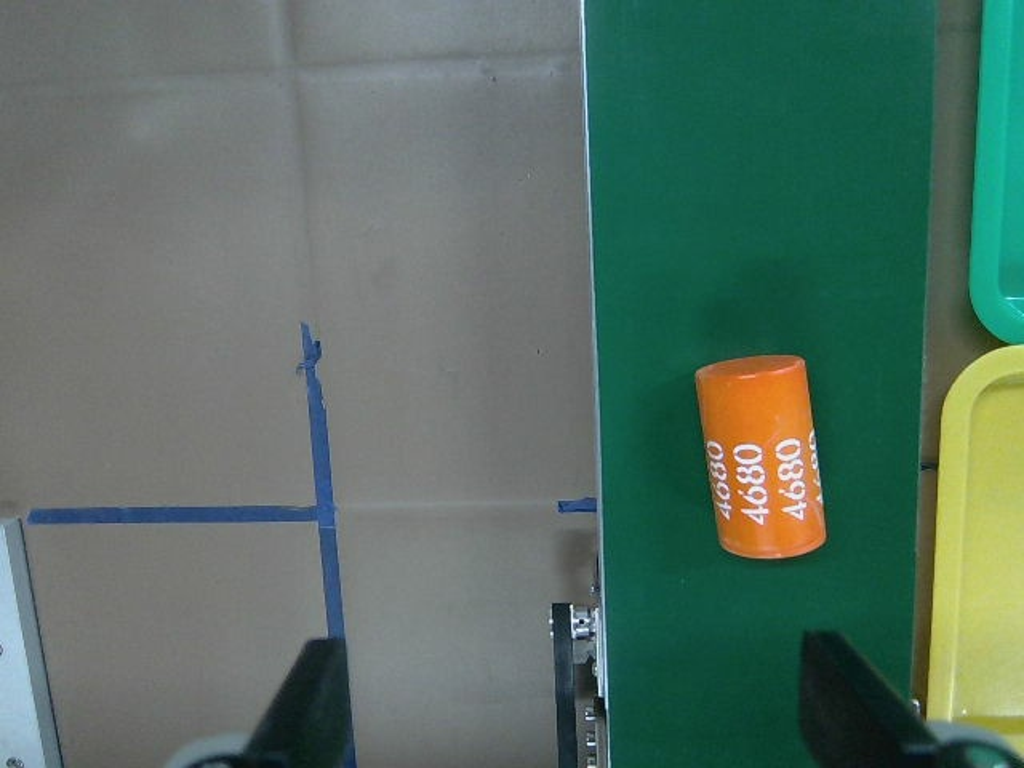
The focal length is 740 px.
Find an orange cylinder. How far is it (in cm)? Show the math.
Position in the image: (756, 399)
Endpoints: (708, 465), (814, 451)
Span in the image = √((814 − 708)² + (465 − 451)²) = 107 px
Actual span ≈ 4.5 cm
Distance from the camera = focal length × actual span / span in the image = 740 × 4.5 / 107 = 31.1 cm
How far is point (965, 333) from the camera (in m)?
0.398
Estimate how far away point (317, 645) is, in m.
0.140
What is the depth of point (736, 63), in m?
0.316
